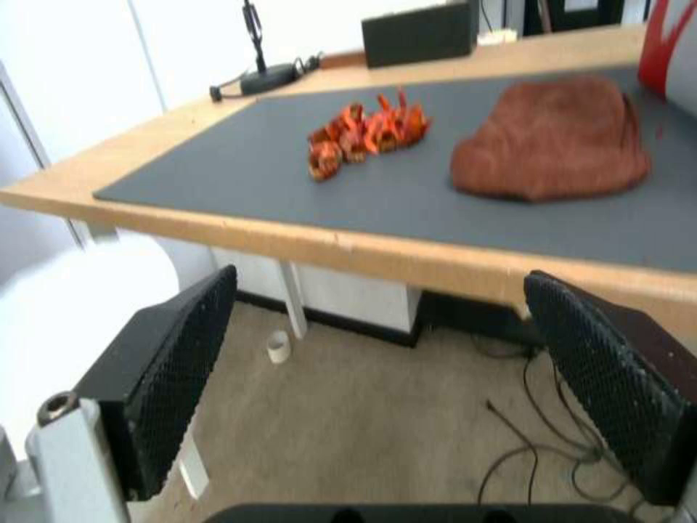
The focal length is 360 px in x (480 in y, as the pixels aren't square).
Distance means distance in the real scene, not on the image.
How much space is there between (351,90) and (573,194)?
0.49 meters

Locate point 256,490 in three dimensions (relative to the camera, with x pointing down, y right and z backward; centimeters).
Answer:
(49.8, -26.8, -102.2)

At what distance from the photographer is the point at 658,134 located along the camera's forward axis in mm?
311

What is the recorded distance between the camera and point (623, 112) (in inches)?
12.75

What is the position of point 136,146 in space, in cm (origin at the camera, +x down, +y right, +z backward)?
(-17.2, -41.8, -69.1)

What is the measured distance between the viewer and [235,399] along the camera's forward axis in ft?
4.16

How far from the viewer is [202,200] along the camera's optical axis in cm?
41.0

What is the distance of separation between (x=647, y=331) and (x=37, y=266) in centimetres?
132.9

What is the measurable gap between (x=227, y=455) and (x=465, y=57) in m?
1.07

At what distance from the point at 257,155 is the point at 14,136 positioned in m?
0.93

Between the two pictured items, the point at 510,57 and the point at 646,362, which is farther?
the point at 510,57

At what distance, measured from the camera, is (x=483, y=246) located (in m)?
0.24

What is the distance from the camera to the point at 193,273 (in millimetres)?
1509

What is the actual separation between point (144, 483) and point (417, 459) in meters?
1.02

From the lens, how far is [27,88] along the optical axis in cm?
95.6

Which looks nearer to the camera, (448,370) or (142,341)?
(142,341)

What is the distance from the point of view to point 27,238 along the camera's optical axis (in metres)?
0.99

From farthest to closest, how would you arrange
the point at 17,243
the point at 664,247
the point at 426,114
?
the point at 17,243 > the point at 426,114 > the point at 664,247

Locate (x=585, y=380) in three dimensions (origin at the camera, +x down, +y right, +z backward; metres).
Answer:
(0.023, 0.063, -0.092)

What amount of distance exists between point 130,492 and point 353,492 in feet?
3.26

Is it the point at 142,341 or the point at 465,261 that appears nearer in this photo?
the point at 142,341

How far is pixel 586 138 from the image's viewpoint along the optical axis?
0.30 meters

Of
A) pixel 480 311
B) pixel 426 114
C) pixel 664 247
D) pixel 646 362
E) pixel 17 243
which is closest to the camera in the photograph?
pixel 646 362
